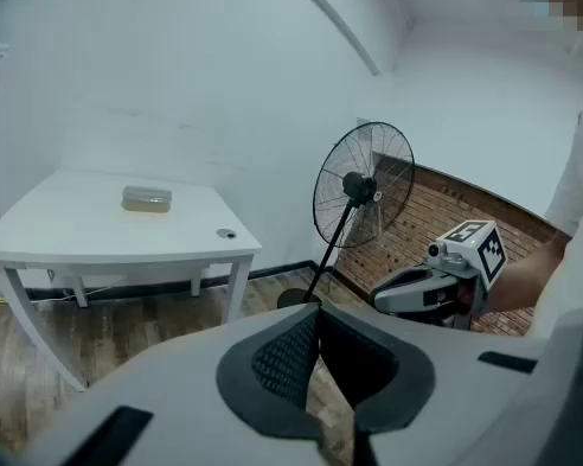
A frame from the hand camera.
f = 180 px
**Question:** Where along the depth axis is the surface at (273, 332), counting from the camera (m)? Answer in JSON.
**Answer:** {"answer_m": 0.08}

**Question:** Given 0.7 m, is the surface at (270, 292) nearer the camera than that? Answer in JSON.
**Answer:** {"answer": false}

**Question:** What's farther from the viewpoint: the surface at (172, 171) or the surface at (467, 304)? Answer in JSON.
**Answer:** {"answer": "surface at (172, 171)"}

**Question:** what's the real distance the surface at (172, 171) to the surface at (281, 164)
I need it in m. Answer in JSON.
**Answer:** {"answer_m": 0.66}

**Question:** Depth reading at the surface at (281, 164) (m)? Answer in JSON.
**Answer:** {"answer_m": 1.15}

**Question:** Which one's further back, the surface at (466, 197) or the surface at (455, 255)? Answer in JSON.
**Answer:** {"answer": "surface at (466, 197)"}

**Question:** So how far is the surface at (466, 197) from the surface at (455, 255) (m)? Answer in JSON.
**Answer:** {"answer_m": 1.33}

